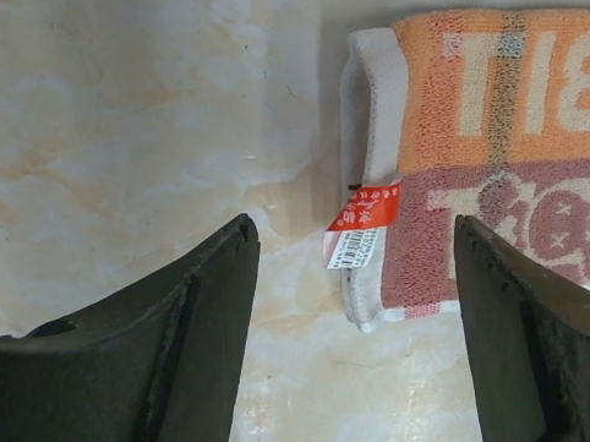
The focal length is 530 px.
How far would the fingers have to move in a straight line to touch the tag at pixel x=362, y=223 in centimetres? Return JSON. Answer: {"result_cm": 3.9}
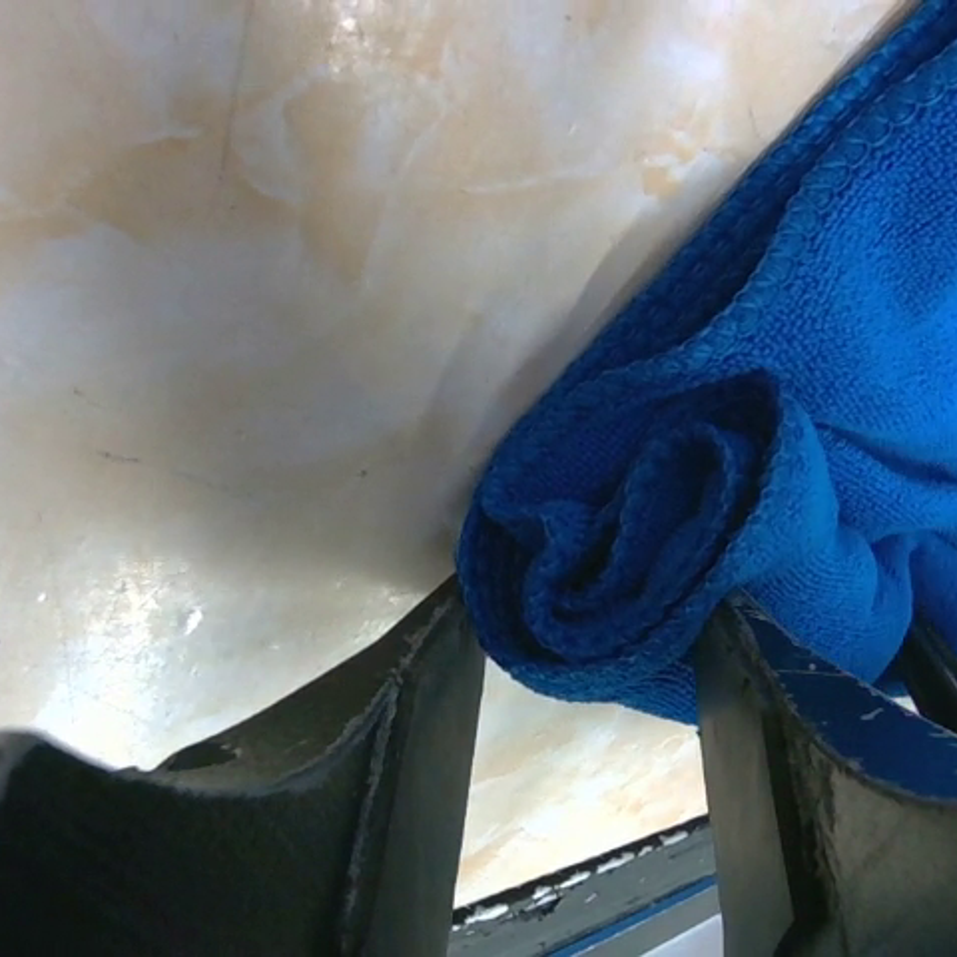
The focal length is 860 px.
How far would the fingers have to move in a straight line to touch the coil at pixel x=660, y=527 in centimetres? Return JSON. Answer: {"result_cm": 2.1}
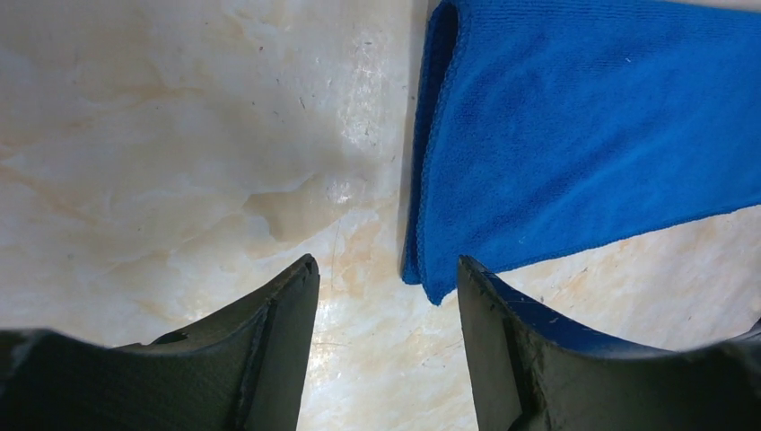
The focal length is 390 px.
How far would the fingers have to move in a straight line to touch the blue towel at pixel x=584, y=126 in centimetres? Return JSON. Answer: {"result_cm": 13.5}
